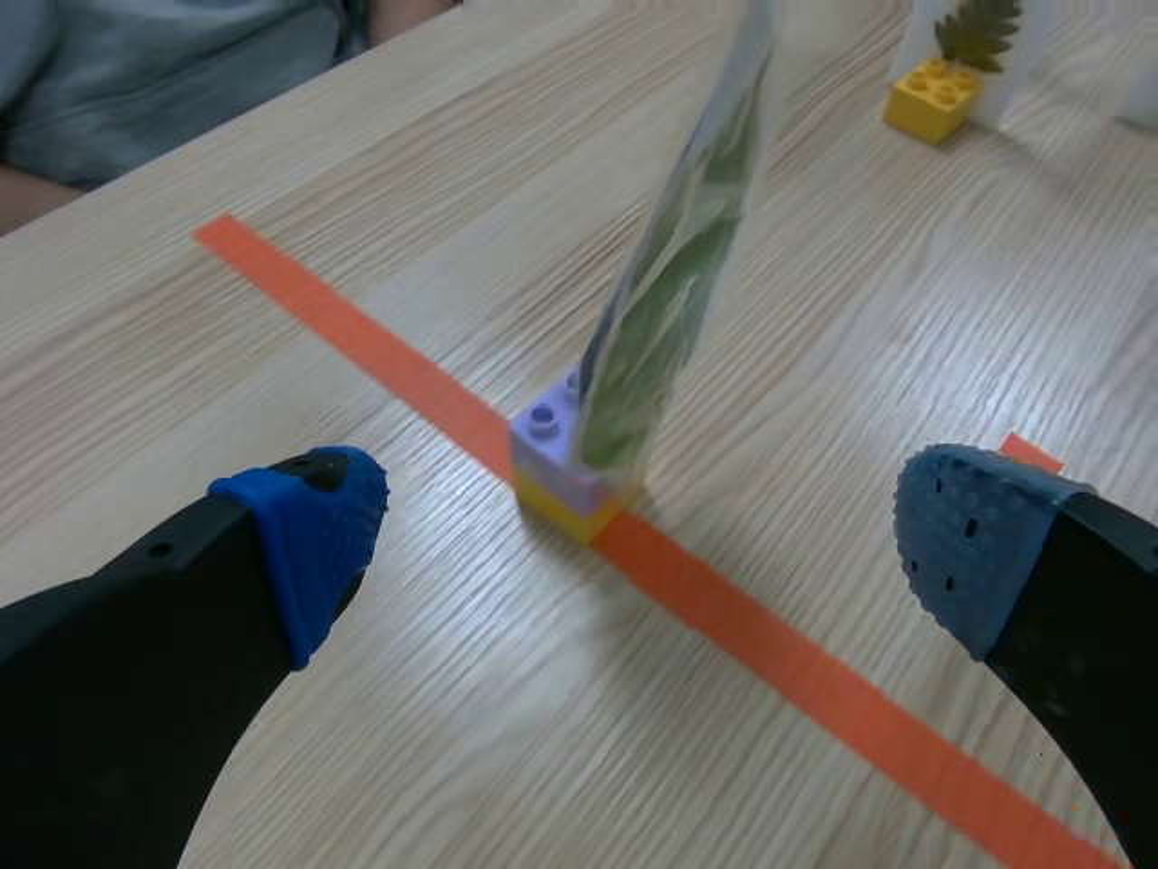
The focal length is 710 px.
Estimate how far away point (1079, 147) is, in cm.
35.8
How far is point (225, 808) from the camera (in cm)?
18.8
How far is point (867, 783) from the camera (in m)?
0.192
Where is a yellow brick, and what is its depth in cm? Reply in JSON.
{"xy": [930, 100], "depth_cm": 34.6}
